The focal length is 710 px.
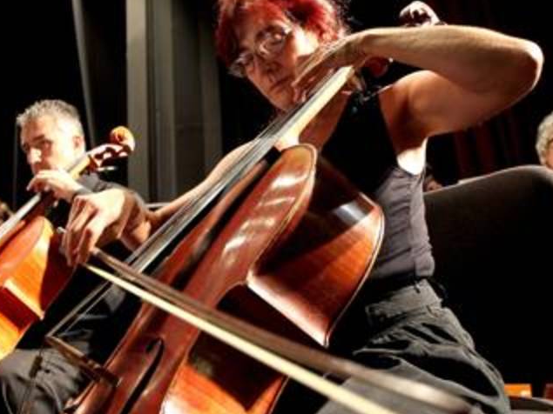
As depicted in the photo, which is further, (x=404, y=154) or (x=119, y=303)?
(x=119, y=303)

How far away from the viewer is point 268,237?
0.88 m

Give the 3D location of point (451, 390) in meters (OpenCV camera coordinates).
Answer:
(0.22, 0.23, 0.93)

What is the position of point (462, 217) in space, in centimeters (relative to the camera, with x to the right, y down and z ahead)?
(35, 2, 138)

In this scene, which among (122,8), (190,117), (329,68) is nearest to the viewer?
(329,68)

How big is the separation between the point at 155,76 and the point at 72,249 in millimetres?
2486

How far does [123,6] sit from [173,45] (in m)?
0.78

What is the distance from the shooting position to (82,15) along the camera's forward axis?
3.97m

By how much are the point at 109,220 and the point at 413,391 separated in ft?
3.09

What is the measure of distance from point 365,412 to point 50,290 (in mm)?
1438

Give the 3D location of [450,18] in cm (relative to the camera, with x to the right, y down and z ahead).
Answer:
(75, -82, 316)

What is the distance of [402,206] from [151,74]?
8.77 ft

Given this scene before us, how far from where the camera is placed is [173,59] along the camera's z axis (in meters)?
3.51

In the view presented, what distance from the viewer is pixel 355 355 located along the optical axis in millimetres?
1008

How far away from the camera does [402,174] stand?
110cm

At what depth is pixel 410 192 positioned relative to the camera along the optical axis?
3.60 feet

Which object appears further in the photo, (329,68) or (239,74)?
(239,74)

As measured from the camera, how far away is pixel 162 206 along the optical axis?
5.94 feet

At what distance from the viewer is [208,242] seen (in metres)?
1.10

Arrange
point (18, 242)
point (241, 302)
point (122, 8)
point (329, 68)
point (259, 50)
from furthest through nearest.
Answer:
point (122, 8) → point (18, 242) → point (259, 50) → point (329, 68) → point (241, 302)

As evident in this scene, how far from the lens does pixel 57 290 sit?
170 centimetres

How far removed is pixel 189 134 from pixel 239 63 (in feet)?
7.12

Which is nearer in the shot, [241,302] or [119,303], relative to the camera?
[241,302]
